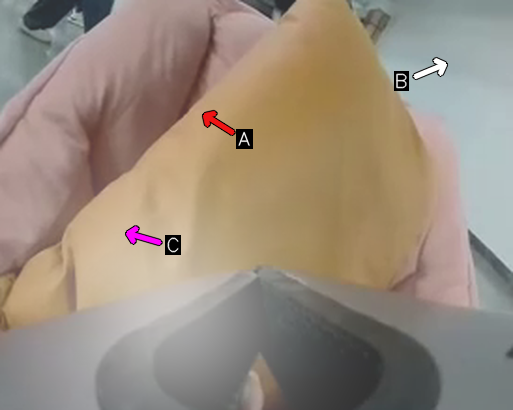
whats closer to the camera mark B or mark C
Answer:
mark C
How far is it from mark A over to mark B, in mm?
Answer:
3578 millimeters
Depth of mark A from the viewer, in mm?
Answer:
216 millimeters
